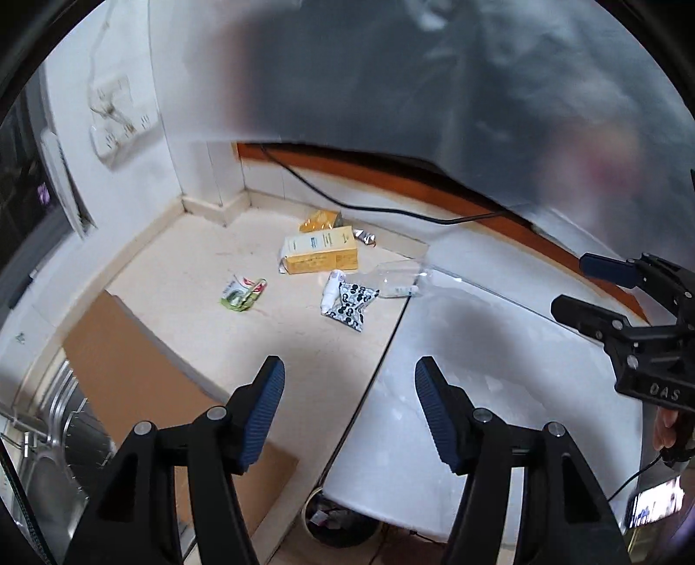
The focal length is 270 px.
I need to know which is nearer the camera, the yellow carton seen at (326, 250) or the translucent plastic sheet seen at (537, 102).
the translucent plastic sheet
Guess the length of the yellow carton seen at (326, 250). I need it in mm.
about 120 mm
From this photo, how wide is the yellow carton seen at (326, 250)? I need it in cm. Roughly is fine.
about 7 cm
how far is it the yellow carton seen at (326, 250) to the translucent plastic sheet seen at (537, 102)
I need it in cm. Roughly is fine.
about 36 cm
